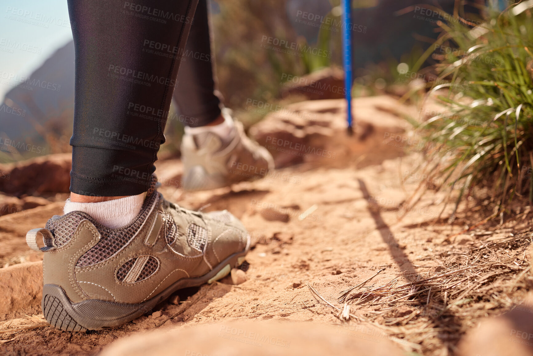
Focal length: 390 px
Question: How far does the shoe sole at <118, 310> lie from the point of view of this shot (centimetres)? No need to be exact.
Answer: 44 cm

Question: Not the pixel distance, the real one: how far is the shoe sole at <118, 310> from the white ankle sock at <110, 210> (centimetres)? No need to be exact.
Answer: 11 cm

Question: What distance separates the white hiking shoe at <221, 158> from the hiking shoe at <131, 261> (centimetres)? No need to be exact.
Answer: 40 cm

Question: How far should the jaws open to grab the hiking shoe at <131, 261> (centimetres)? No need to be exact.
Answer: 10 cm

